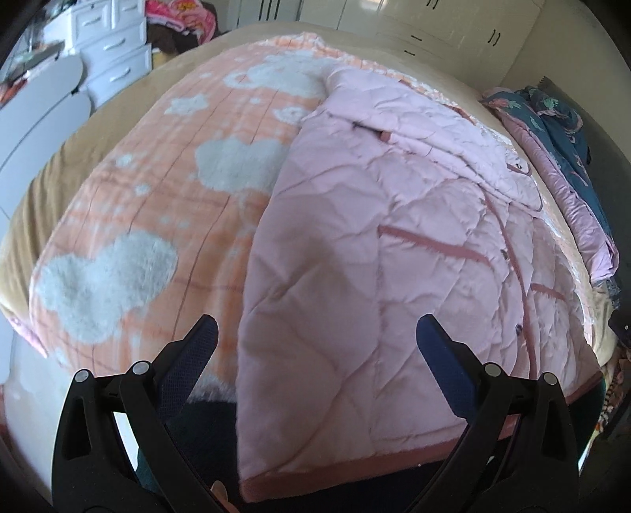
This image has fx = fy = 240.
Q: If you stretched a string from the long pink quilted coat at column 355, row 252 straight to the point at column 364, row 74, how long would it be?
A: 33.8 cm
Q: Is the point at column 430, row 321 nearer the camera than the long pink quilted coat at column 355, row 252, or is it the reverse?
A: the point at column 430, row 321
Q: Out of the point at column 501, row 193 and the point at column 499, row 315, which is closer in?
A: the point at column 499, row 315
Q: Compare the point at column 224, row 122 with the point at column 364, row 74: which one is closer to the camera?
A: the point at column 224, row 122
Q: Quick one: depth of the point at column 273, row 388?
A: 10.9 cm
Q: Say the depth of the point at column 290, row 161.
A: 21.8 cm
Q: Compute the norm of the vector from the point at column 499, row 315 to the point at column 501, row 193.
A: 24.9 cm
